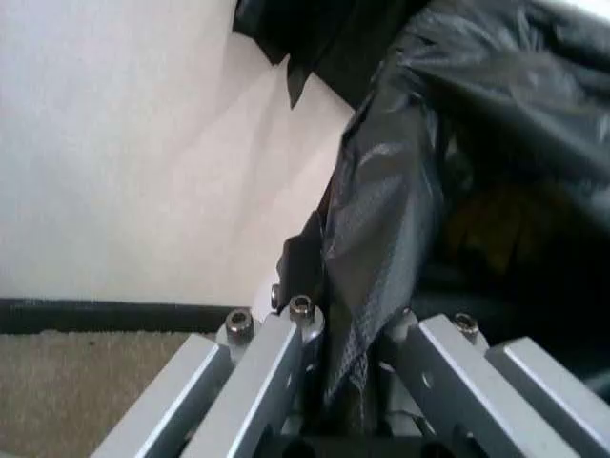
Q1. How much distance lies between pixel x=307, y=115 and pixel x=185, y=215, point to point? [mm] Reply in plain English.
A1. A straight line from pixel x=307, y=115 to pixel x=185, y=215 would be 202 millimetres long.

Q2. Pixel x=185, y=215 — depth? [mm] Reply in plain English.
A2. In this image, the depth of pixel x=185, y=215 is roughly 441 millimetres.

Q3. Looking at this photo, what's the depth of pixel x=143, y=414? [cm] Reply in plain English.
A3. From where the picture was taken, pixel x=143, y=414 is about 6.3 centimetres away.

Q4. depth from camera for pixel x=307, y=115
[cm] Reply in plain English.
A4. The distance between the lens and pixel x=307, y=115 is 42.0 centimetres.

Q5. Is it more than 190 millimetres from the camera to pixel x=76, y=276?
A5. yes

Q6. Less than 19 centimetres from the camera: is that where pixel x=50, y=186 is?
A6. no

